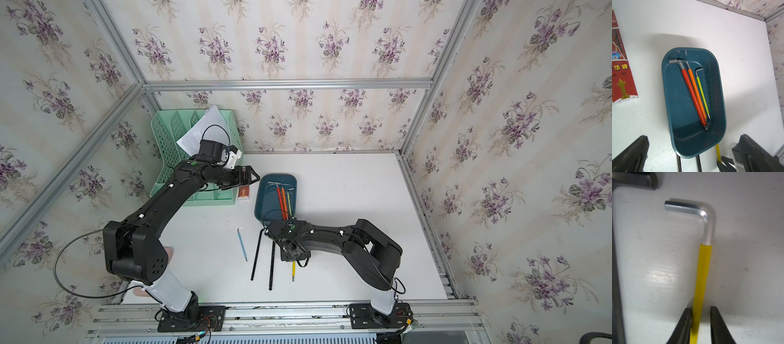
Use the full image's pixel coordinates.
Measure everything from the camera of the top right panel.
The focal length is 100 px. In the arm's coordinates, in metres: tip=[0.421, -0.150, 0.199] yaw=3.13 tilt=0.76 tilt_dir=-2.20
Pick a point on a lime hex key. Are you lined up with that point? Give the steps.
Lime hex key: at (702, 95)
Where the gripper would land, going straight down: (660, 113)
Gap right in the picture ≈ 0.132 m
Gap up in the picture ≈ 0.047 m
Picture right, in the arm's axes = (cos(yaw), sin(yaw)) = (cos(3.13), sin(3.13)) = (-1.000, 0.012)
Picture up, in the arm's axes = (-sin(yaw), cos(yaw)) = (-0.012, -1.000)
Move = gap right · picture right + gap up · picture up = 0.132 · (-1.000, 0.012) + 0.047 · (-0.012, -1.000) = (-0.133, -0.045) m
Target = tip + move = (0.421, -0.150) + (-0.133, -0.045) = (0.288, -0.195) m
Distance to move = √((-0.133)² + (-0.045)²) = 0.140 m
Lined up (within 0.02 m)? 0.140 ≥ 0.02, so no
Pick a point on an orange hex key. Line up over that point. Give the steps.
Orange hex key: at (696, 89)
Where the gripper would land, going straight down: (660, 113)
Gap right in the picture ≈ 0.106 m
Gap up in the picture ≈ 0.064 m
Picture right, in the arm's axes = (cos(yaw), sin(yaw)) = (cos(3.13), sin(3.13)) = (-1.000, 0.012)
Picture up, in the arm's axes = (-sin(yaw), cos(yaw)) = (-0.012, -1.000)
Move = gap right · picture right + gap up · picture up = 0.106 · (-1.000, 0.012) + 0.064 · (-0.012, -1.000) = (-0.107, -0.063) m
Target = tip + move = (0.421, -0.150) + (-0.107, -0.063) = (0.314, -0.213) m
Distance to move = √((-0.107)² + (-0.063)²) = 0.124 m
Lined up before moving (within 0.02 m)? 0.124 ≥ 0.02, so no
